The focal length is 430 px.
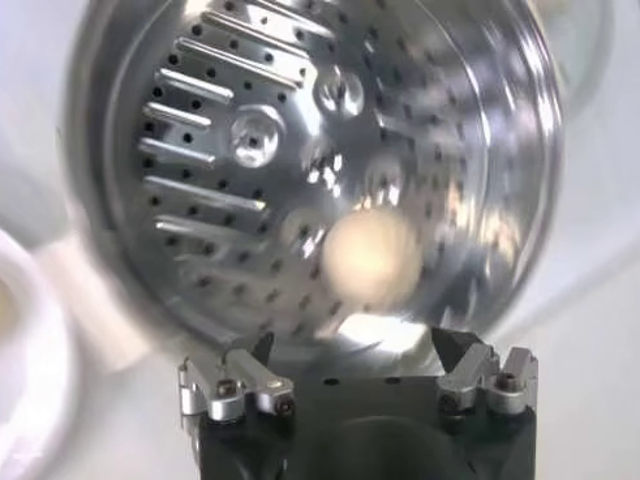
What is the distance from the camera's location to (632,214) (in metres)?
0.588

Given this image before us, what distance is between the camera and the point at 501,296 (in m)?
0.294

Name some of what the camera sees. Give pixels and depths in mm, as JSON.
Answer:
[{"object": "steamer", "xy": [314, 157], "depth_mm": 312}]

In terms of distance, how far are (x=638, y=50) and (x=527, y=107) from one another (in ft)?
1.411

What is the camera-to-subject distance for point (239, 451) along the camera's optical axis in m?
0.131

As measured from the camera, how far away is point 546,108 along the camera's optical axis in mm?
280

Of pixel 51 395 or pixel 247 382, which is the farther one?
pixel 51 395

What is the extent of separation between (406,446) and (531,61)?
0.864 feet

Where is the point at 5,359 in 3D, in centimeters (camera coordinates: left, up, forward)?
(28.3, -10.8, 39.7)

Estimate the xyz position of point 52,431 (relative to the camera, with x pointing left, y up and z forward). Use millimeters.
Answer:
(245, -176, 402)

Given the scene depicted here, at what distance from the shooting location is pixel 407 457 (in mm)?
119

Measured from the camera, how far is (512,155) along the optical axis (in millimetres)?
307

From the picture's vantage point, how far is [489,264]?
0.308m

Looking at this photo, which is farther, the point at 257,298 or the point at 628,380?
the point at 628,380

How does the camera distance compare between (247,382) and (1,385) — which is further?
(1,385)

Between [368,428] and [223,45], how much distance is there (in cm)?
26.0

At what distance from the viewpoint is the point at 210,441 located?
13.3 cm

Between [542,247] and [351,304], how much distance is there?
0.459ft
